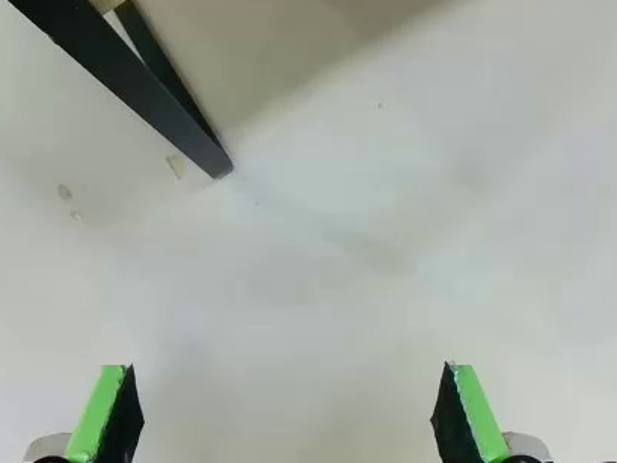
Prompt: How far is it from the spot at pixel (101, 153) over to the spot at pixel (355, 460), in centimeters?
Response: ~18.7 cm

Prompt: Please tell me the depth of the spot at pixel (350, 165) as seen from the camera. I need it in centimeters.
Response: ~24.5 cm

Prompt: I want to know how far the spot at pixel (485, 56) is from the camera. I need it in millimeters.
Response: ~246 mm

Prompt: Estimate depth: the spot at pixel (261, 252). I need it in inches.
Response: ~9.6 in

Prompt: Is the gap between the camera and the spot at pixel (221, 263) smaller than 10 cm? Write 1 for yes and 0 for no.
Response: 0

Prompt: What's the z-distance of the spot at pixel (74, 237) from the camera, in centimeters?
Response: ~24.9 cm

